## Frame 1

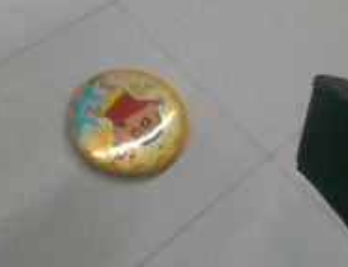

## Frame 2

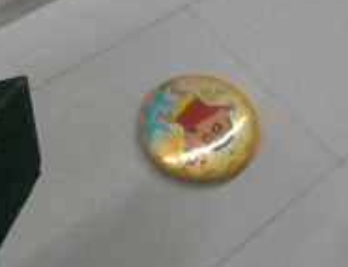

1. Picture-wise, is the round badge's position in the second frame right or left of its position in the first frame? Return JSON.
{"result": "right"}
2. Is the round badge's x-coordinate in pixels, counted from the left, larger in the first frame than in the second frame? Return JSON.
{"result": "no"}
